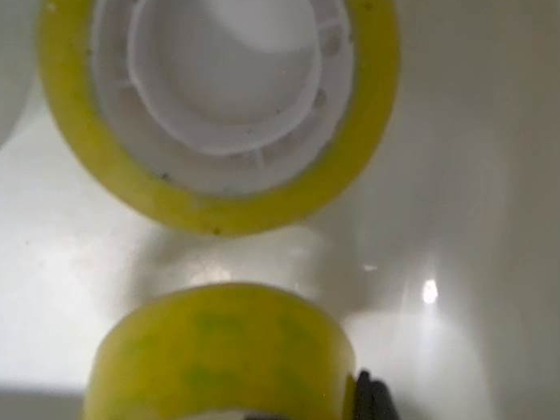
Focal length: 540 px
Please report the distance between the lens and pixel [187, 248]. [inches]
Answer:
Pixel [187, 248] appears at a camera distance of 4.1 in.
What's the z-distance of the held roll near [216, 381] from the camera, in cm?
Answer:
The distance from the camera to the held roll near [216, 381] is 8.7 cm.
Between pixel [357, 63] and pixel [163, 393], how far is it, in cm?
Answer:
The distance of pixel [163, 393] from pixel [357, 63] is about 5.3 cm.
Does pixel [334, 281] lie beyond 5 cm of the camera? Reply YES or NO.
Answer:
YES
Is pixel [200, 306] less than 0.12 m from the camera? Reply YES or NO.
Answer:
YES
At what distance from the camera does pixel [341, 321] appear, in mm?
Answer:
From the lens, pixel [341, 321] is about 113 mm away.
